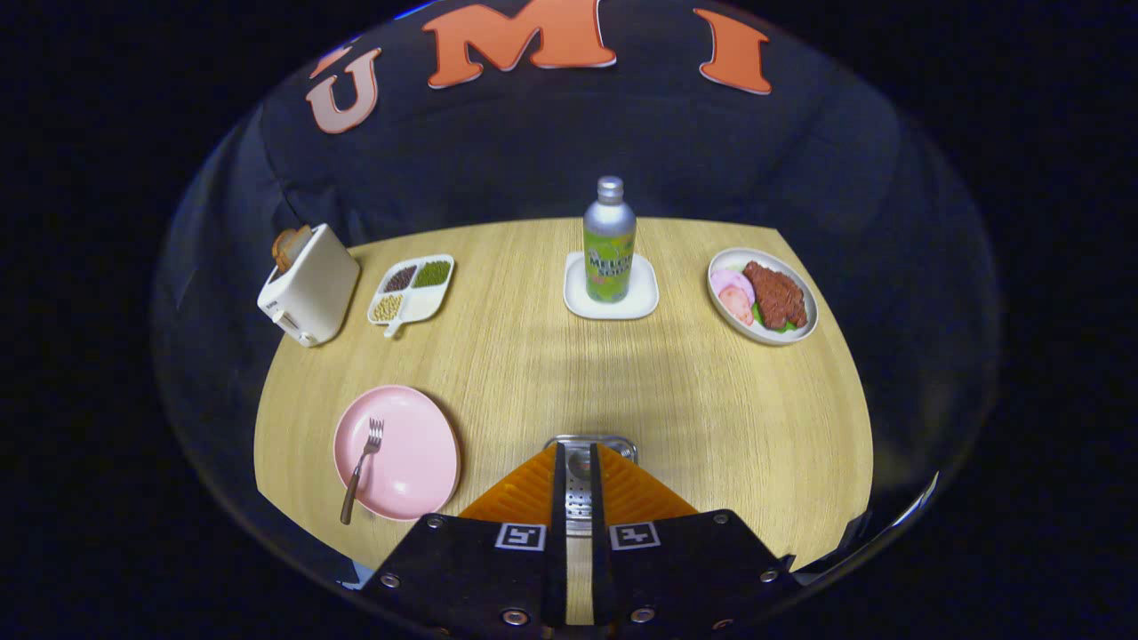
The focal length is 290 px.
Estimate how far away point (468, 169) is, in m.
0.515
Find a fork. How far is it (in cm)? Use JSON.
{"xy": [372, 446], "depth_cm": 28.9}
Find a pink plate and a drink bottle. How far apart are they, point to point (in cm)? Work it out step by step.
Pink plate: pixel (411, 444), depth ≈ 29.5 cm
Drink bottle: pixel (609, 240), depth ≈ 29.7 cm
Difference across the image ≈ 36.4 cm
Depth difference = 29.7 - 29.5 = 0.2 cm
Distance = sqrt(difference across the image^2 + depth difference^2) = sqrt(36.4^2 + 0.2^2) = 36.4 cm
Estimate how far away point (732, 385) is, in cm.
31.7
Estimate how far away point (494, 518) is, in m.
0.075
